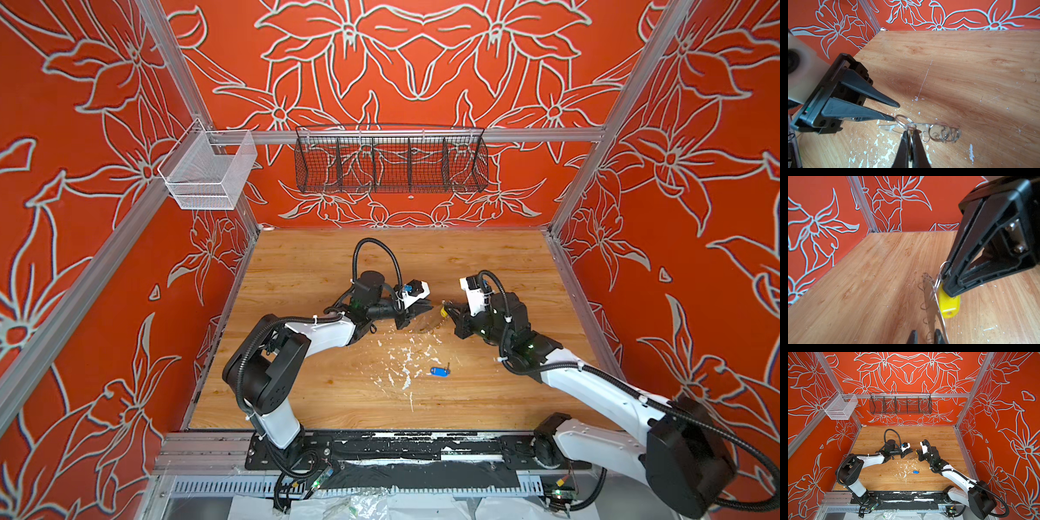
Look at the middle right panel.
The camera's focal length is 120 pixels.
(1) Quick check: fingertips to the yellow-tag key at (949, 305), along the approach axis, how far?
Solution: Roughly 2.6 centimetres.
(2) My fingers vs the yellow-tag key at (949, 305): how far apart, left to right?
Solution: Right: 2.5 centimetres.
